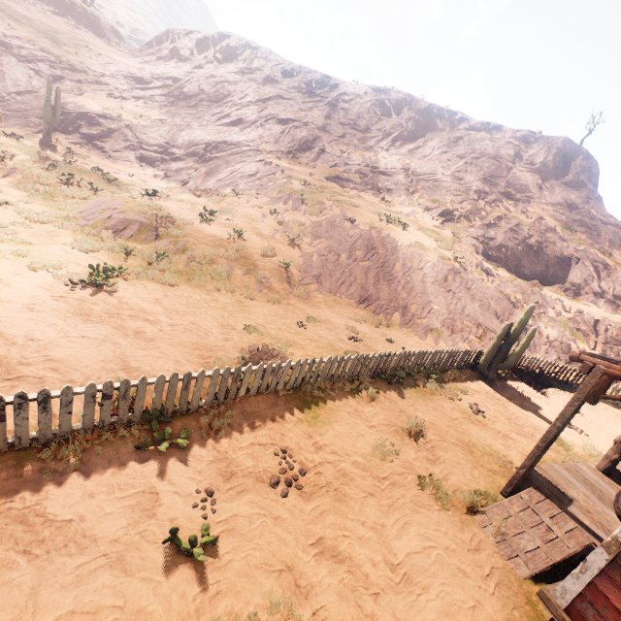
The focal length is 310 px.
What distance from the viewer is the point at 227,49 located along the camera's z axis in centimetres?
4862

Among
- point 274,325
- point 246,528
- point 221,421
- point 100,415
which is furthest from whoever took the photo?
point 274,325

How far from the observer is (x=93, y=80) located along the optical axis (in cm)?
3731

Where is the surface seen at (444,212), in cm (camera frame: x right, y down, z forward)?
(1137, -825, 2627)

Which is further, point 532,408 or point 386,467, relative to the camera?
point 532,408

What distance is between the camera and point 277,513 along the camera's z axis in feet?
16.1

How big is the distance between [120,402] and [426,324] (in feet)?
42.4

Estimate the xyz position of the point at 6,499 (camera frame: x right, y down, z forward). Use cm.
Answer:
(-384, 238, 392)

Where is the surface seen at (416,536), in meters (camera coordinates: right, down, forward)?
(1.76, 3.73, 5.13)

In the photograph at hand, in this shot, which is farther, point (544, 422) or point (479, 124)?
point (479, 124)

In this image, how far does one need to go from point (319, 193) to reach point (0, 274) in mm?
18359

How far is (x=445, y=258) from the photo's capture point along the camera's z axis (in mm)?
18422

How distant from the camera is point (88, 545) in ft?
12.4

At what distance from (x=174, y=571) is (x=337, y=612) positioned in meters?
2.13

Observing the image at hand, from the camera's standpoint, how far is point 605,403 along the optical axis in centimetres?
1512

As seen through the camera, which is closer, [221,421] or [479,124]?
[221,421]

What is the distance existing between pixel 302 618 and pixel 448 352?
9677 millimetres

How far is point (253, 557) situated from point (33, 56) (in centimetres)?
5269

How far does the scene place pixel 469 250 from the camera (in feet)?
74.2

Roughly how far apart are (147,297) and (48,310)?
251 centimetres

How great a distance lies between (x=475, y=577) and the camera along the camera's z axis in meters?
4.72

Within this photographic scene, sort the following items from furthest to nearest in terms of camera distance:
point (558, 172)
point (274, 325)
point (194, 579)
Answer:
point (558, 172) > point (274, 325) > point (194, 579)

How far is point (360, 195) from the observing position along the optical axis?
26984 millimetres
